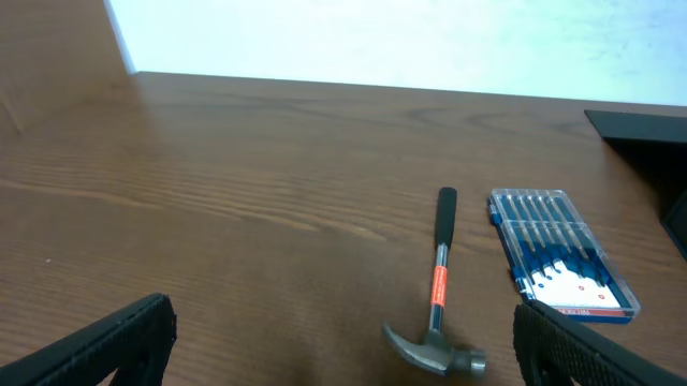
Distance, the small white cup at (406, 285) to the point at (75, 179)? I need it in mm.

no small white cup in this image

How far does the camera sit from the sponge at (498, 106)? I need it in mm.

no sponge in view

